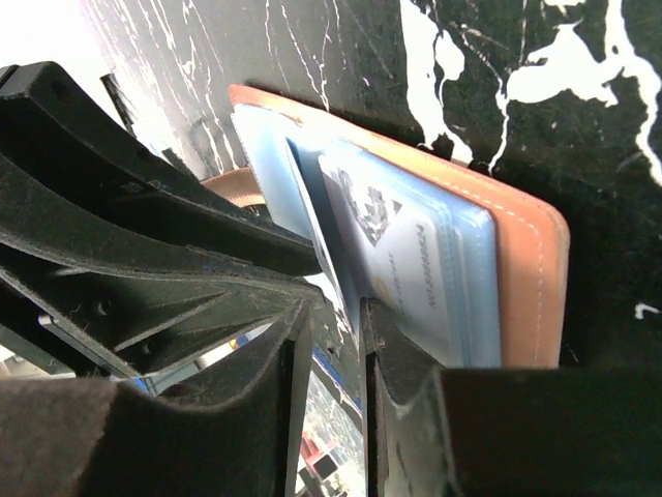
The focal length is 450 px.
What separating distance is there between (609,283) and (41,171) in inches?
6.65

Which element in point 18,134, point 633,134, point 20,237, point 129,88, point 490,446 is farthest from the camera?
point 129,88

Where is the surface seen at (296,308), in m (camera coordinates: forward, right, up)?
(0.131, -0.010, -0.017)

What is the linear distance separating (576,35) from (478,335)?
0.217 feet

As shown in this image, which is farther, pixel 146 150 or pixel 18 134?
pixel 146 150

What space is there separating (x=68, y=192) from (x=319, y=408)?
0.40 metres

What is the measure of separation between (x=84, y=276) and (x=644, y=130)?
0.16 m

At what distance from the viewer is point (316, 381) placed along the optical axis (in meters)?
0.40

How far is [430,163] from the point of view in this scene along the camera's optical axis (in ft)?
0.31

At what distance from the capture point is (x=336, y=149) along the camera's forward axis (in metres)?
0.12

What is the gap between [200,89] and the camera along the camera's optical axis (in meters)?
0.25

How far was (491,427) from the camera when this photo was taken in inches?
1.21

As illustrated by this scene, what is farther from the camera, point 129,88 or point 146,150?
point 129,88

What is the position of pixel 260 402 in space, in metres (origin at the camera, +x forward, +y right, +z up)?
(0.079, -0.012, -0.027)

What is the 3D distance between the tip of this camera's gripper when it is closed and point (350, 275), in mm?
13

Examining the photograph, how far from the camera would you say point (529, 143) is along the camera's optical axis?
0.08 m

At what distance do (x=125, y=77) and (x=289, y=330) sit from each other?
46.3 centimetres

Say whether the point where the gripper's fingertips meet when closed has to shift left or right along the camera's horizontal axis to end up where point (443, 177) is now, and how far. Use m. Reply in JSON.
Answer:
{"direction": "right", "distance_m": 0.023}

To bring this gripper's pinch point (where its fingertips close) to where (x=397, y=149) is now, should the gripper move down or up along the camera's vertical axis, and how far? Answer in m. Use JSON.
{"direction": "up", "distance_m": 0.042}

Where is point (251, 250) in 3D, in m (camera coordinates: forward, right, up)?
(0.183, -0.032, -0.001)

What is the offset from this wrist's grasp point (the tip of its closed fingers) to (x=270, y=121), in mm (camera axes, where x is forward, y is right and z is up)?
(9, -22, 63)

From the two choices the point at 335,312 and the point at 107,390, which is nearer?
the point at 107,390

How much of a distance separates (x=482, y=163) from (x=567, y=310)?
0.04 m

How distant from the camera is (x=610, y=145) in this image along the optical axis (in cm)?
6.5

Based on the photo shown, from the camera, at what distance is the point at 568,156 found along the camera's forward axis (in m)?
0.07

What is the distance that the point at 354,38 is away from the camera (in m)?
0.11

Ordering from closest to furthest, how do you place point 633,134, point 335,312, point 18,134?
point 633,134
point 18,134
point 335,312
